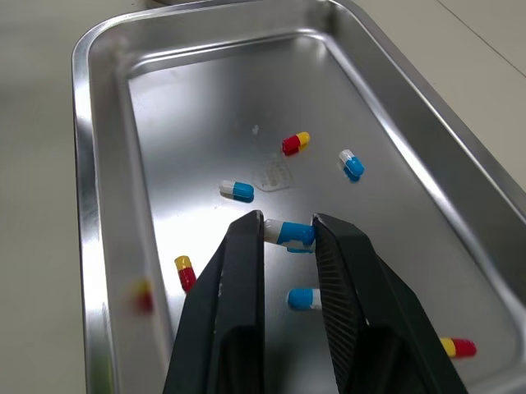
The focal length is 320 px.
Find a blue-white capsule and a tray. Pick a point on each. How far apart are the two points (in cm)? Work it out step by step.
Blue-white capsule: at (351, 162), depth ≈ 19.7 cm
Tray: at (191, 92), depth ≈ 23.4 cm
Difference across the image ≈ 12.0 cm
Depth difference = 23.4 - 19.7 = 3.7 cm
Total distance = √(difference across the image² + depth difference²) = √(12.0² + 3.7²) = 12.6 cm
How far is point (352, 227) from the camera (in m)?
0.084
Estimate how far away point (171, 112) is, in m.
0.221
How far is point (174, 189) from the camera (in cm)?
18.7
